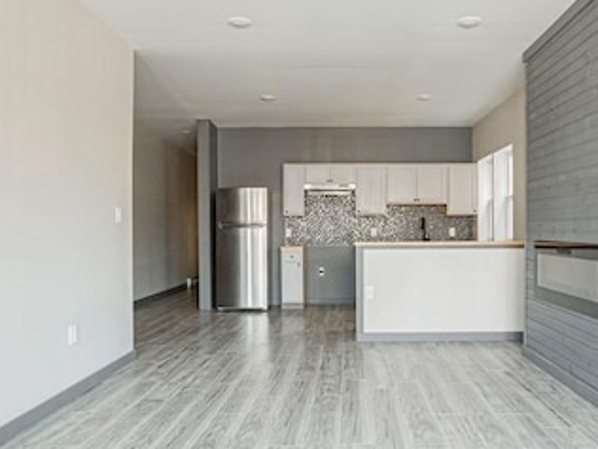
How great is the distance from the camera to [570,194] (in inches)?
142

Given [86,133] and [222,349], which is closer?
[86,133]

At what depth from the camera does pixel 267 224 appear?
26.2 ft

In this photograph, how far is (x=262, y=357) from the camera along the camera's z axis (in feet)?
15.4

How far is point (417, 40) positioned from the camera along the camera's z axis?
432cm

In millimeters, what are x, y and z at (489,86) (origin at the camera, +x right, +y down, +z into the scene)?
(1992, -1425, 5722)

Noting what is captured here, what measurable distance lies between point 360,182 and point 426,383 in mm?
4514

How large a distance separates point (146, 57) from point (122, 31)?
0.66 metres

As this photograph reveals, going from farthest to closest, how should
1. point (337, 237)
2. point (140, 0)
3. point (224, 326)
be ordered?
point (337, 237)
point (224, 326)
point (140, 0)

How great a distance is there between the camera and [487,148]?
7222mm

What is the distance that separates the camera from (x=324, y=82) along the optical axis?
5.61m

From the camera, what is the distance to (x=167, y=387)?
3.78 meters

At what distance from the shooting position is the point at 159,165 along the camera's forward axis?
9.37 m

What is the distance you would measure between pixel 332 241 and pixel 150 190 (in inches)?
119

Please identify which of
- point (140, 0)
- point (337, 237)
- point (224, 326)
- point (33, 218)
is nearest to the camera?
point (33, 218)

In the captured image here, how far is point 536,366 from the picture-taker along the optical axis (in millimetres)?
4104

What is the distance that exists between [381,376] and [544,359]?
1.24m

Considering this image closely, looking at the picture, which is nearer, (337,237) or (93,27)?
(93,27)

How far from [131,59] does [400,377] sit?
3234 millimetres

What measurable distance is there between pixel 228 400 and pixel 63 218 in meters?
1.48

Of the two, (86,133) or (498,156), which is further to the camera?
(498,156)

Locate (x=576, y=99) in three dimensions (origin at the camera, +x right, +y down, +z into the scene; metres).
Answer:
(1.81, -0.81, 3.54)

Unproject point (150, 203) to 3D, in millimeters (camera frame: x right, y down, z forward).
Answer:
(-2300, -305, 8952)
